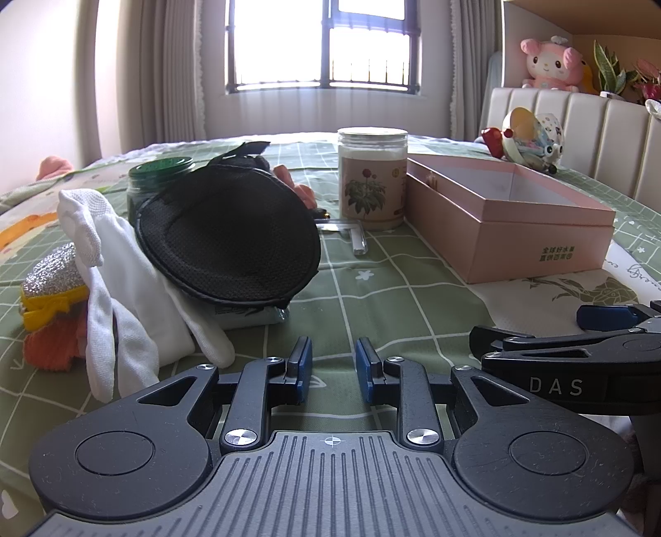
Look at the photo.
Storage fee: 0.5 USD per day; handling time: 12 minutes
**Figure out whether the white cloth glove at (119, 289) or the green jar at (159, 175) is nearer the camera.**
The white cloth glove

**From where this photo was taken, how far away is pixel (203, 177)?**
20.6 centimeters

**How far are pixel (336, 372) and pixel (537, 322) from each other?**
14.5 centimeters

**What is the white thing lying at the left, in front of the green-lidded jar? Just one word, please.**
Glove

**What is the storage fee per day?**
The storage fee is 0.5 USD per day.

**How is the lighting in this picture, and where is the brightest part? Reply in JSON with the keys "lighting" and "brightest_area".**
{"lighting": "daylight", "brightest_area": "window"}

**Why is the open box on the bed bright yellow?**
The open box isn't yellow; it's pink.

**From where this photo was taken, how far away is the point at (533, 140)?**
75.7 centimeters

